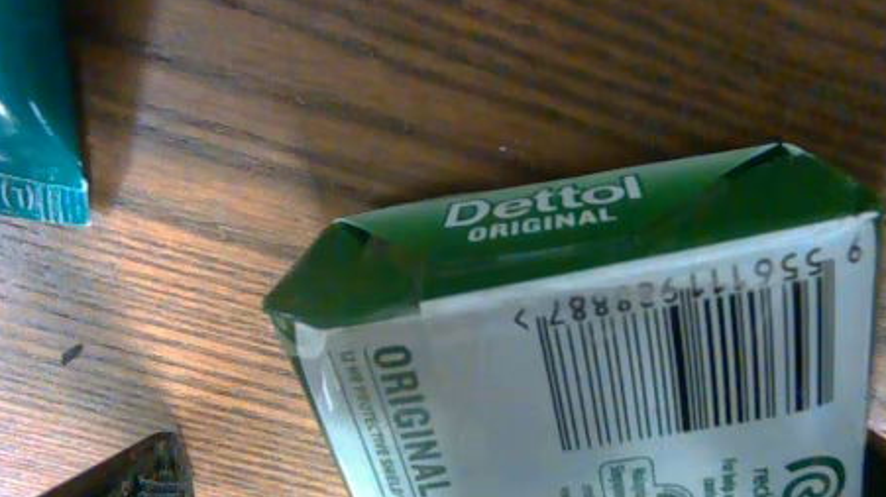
Depth aside, aligning with the packet located at x=580, y=342 needs a move of 0.8 centimeters right and 4.0 centimeters up.
Seen from the camera, the packet located at x=580, y=342 lies at a depth of 5.5 centimeters.
